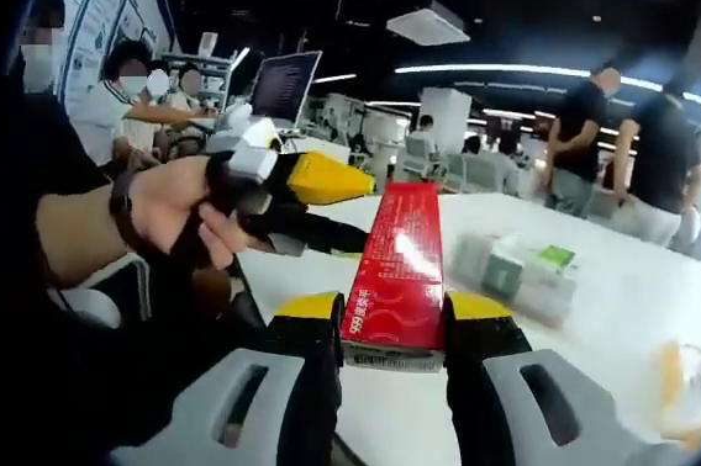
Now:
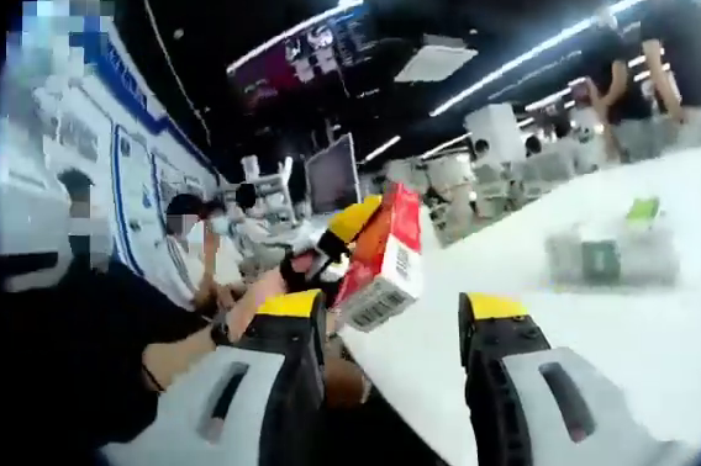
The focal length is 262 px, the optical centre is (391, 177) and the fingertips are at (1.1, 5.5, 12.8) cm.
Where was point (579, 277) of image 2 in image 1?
[476, 284]
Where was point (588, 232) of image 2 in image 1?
[499, 247]
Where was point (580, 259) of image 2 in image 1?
[483, 268]
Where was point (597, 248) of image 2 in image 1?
[503, 266]
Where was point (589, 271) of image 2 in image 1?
[486, 283]
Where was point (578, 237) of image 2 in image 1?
[489, 247]
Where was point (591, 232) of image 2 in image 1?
[503, 249]
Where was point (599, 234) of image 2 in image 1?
[509, 255]
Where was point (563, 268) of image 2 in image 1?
[465, 269]
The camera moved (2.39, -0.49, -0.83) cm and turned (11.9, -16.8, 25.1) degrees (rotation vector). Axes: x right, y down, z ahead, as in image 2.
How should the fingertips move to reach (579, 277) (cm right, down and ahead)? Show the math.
Match in image 1: (476, 284)
Lens distortion: too large to triangulate
Estimated depth: about 24.6 cm
Right of the camera: about 23.5 cm
Down from the camera: about 12.5 cm
From the fingertips = (right, down, depth) - fingertips = (23.5, 12.5, 24.6) - (1.1, 5.5, 12.8) = (22.4, 7.0, 11.8) cm
Would closing now pinch that exact spot? no
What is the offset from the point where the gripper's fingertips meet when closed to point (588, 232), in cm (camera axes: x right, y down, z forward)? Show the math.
Match in image 1: (499, 247)
Lens distortion: too large to triangulate
Estimated depth: about 24.7 cm
Right of the camera: about 23.9 cm
Down from the camera: about 6.7 cm
From the fingertips = (right, down, depth) - fingertips = (23.9, 6.7, 24.7) - (1.1, 5.5, 12.8) = (22.8, 1.2, 11.9) cm
Would closing now pinch that exact spot? no
